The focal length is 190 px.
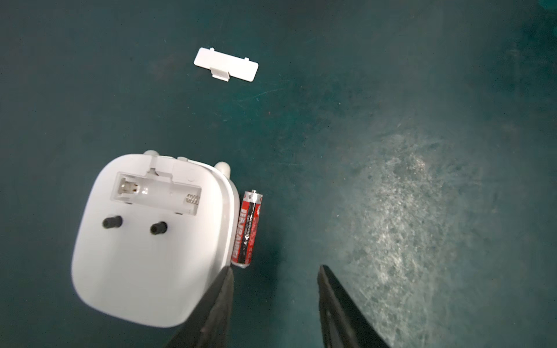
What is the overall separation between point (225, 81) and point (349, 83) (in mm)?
102

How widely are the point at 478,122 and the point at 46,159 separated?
351mm

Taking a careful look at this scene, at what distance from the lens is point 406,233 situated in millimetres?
132

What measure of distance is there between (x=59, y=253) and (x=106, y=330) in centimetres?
6.9

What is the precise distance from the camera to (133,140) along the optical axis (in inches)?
6.49

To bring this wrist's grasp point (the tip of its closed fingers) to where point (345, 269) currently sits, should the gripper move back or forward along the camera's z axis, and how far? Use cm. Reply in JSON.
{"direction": "forward", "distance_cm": 3.6}

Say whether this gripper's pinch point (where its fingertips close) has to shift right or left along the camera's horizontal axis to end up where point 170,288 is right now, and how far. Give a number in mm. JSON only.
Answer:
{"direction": "left", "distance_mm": 54}

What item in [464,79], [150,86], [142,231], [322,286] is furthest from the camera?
[150,86]

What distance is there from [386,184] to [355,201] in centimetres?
2.5

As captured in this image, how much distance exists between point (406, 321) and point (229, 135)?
17.0cm

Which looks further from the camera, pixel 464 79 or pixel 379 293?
pixel 464 79

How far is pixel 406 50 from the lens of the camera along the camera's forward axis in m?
0.156

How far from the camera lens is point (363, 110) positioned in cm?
15.0

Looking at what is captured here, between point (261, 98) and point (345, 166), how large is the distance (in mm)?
83

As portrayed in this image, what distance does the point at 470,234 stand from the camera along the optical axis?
13.0cm

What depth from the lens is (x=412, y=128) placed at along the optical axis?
0.472ft

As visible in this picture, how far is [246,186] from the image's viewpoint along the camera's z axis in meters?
0.145

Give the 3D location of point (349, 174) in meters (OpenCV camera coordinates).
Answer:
(0.053, 0.004, 0.141)

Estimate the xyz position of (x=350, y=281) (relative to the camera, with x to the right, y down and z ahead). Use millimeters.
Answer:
(50, 70, 130)

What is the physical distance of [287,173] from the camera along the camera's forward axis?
0.145m

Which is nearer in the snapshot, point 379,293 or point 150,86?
point 379,293

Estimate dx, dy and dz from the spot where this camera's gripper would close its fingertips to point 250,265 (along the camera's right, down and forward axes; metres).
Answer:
(-0.018, 0.014, 0.043)

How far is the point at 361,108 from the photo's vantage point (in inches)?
5.92

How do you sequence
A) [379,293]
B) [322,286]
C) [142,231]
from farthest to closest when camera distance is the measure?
[379,293] > [142,231] > [322,286]

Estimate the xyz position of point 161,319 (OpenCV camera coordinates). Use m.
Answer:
(-0.058, 0.071, 0.098)

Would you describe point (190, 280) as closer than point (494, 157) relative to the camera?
Yes

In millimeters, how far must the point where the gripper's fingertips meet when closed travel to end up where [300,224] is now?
48
